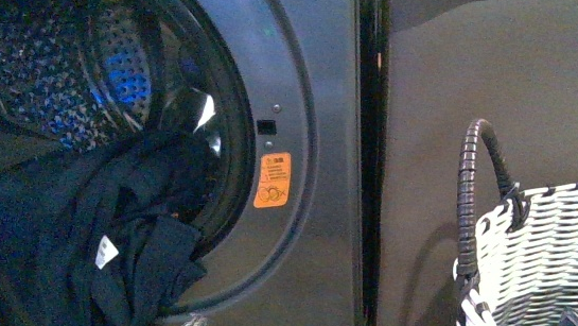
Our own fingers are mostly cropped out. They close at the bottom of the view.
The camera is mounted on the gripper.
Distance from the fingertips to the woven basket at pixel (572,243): 40.1 cm.
